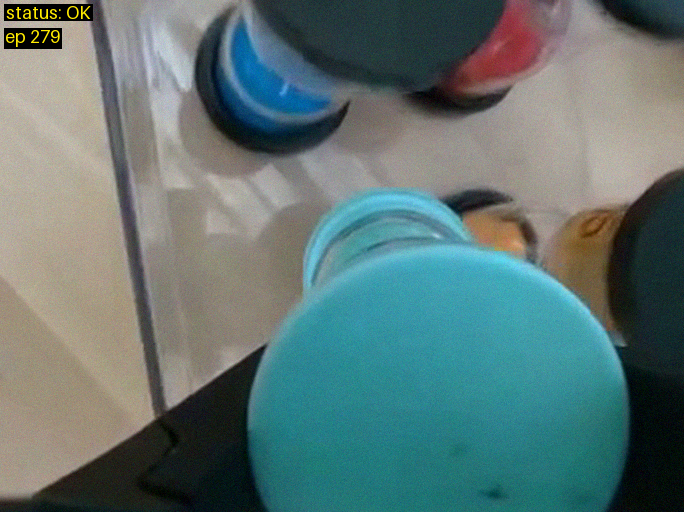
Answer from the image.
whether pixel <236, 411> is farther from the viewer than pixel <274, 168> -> No
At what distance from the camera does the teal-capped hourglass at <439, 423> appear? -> From where the picture was taken, the teal-capped hourglass at <439, 423> is about 2.9 inches away.
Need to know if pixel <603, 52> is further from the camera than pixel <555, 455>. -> Yes
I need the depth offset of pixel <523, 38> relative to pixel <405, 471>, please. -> Depth-wise, pixel <523, 38> exceeds pixel <405, 471> by 3.8 inches.
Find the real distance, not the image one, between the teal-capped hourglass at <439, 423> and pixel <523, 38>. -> From the teal-capped hourglass at <439, 423> to pixel <523, 38> it is 5.1 inches.
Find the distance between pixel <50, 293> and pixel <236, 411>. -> Going straight from pixel <50, 293> to pixel <236, 411> covers 4.9 inches.
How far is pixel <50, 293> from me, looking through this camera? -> As far as I can tell, pixel <50, 293> is 7.2 inches from the camera.
